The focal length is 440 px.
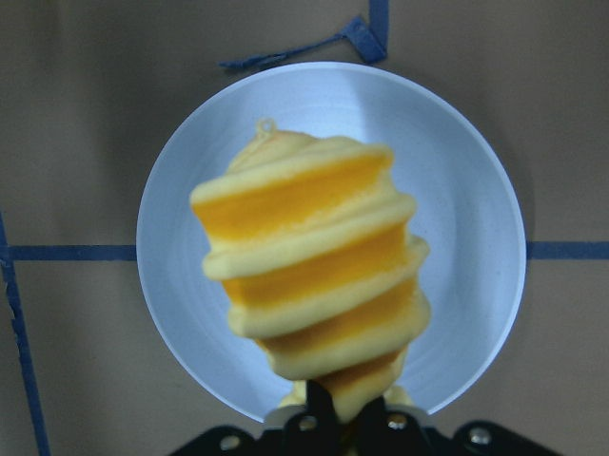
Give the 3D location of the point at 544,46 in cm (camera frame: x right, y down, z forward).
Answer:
(11.6, -8.8, 21.4)

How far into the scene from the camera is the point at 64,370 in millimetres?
299

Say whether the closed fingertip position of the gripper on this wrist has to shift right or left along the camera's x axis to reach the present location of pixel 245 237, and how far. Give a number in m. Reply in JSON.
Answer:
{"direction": "left", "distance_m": 0.028}

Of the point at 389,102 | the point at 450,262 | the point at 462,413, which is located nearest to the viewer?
the point at 389,102

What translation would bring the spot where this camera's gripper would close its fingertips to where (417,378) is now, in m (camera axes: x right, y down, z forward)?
(0.050, 0.026, 0.086)

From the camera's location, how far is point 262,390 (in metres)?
0.263

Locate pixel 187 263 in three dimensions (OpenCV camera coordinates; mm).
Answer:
(-70, 21, 260)

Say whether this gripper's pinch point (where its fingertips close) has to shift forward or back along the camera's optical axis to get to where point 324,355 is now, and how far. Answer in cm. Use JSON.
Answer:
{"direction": "back", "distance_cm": 3.7}

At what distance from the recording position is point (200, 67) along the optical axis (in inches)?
9.52

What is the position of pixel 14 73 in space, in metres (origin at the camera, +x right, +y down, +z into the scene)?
(-0.172, -0.091, 0.259)

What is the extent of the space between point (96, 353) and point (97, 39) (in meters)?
0.196

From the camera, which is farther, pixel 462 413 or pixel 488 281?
pixel 462 413

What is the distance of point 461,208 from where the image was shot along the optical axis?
23.1 centimetres

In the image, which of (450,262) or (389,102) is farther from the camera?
(450,262)

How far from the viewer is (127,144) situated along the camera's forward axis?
25.8 centimetres

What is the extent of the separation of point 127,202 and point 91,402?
144 mm

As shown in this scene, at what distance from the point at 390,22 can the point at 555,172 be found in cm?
11.3

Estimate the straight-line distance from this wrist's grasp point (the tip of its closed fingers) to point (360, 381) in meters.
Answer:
0.037

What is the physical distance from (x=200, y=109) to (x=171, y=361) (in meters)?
0.163

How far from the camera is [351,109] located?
227 mm

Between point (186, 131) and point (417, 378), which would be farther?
point (417, 378)

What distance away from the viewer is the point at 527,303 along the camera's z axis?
0.243m

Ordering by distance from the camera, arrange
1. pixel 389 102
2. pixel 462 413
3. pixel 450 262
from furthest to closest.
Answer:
pixel 462 413 → pixel 450 262 → pixel 389 102

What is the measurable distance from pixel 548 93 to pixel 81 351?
316 millimetres

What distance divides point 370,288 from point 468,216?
0.425 feet

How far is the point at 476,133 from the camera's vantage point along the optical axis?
7.92 inches

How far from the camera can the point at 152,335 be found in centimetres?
28.3
